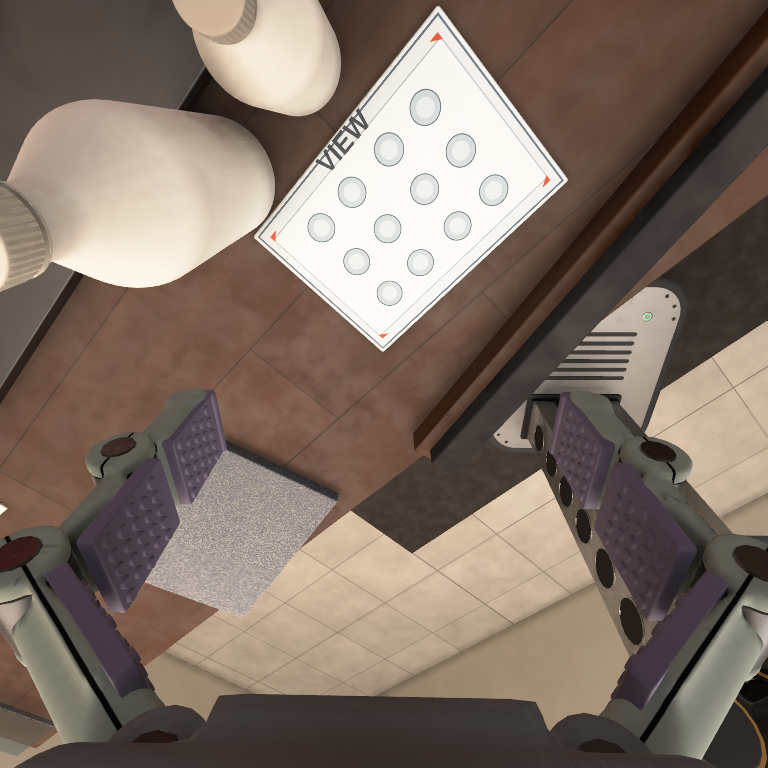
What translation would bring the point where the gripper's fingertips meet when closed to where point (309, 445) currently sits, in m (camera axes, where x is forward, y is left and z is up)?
(0.359, 0.087, -0.060)

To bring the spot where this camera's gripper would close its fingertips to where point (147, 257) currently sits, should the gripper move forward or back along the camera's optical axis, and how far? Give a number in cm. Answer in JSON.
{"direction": "forward", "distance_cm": 6.9}

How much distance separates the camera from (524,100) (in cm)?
33.4

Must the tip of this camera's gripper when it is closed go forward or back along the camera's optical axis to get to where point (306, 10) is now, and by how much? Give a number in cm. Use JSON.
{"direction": "forward", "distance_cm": 7.8}

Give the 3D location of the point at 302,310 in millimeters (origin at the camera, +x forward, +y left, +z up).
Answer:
(419, 79, 71)

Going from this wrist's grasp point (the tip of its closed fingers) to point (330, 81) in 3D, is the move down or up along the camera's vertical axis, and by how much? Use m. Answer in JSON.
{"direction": "up", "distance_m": 0.216}

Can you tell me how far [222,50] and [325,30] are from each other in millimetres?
66

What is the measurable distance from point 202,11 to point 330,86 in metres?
0.149

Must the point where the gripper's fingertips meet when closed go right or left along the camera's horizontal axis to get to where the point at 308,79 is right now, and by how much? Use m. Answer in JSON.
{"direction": "left", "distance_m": 0.043}

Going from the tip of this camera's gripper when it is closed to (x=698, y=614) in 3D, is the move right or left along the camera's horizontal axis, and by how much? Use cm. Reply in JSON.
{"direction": "right", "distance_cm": 4.9}

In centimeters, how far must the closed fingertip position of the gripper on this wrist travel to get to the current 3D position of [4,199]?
14.3

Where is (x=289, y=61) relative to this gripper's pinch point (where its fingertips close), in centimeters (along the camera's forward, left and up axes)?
(8.2, 4.9, 17.6)

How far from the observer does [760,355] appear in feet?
4.134

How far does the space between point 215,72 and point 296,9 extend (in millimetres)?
53

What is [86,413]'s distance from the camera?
480 millimetres

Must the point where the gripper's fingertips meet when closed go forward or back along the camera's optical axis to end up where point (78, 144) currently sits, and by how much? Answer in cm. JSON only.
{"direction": "forward", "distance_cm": 4.1}

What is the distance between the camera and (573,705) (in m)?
1.539

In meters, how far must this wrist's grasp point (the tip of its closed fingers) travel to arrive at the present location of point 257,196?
0.244

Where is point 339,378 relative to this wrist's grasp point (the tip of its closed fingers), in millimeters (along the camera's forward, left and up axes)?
(315, 48, 17)

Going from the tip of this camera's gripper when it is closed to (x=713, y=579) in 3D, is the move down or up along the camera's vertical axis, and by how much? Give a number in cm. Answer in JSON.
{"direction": "down", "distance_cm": 2.3}
